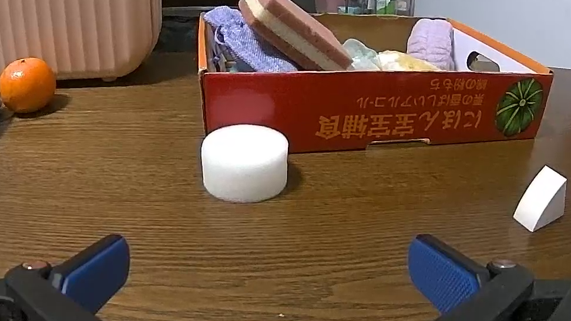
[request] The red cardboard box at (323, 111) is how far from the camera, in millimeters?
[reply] ~341 millimeters
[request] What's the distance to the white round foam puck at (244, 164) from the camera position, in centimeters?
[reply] ~28.8 centimeters
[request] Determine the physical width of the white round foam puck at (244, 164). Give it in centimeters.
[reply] ~5.7 centimeters
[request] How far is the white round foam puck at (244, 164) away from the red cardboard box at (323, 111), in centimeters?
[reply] ~8.7 centimeters
